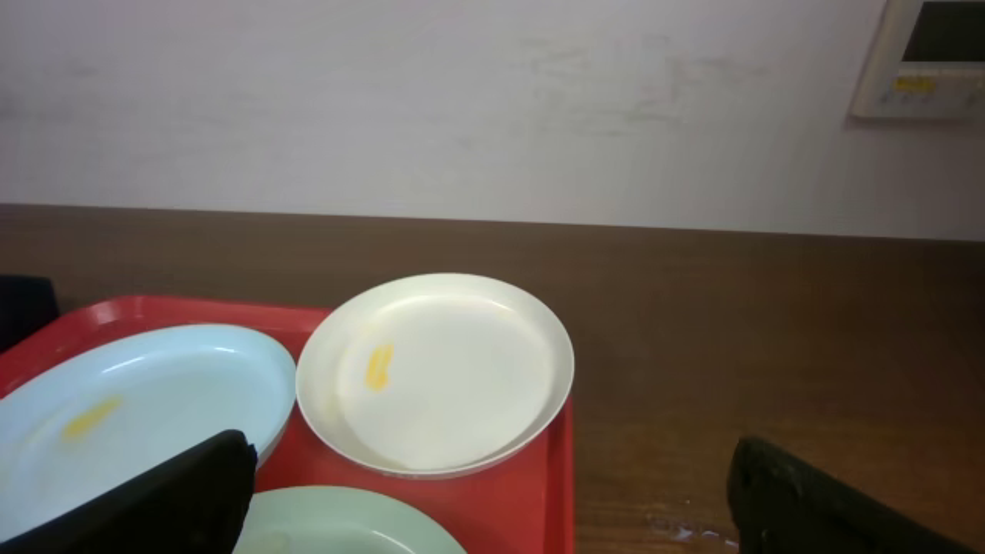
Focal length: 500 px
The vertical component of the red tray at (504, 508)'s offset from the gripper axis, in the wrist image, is 6.6 inches down.
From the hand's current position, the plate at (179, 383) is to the left.
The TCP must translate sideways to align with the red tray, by 0.3 inches right.
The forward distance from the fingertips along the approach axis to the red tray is 5.1 inches.
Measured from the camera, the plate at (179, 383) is 14.2 inches away.
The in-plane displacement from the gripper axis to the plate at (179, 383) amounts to 8.9 inches left and 5.9 inches down.
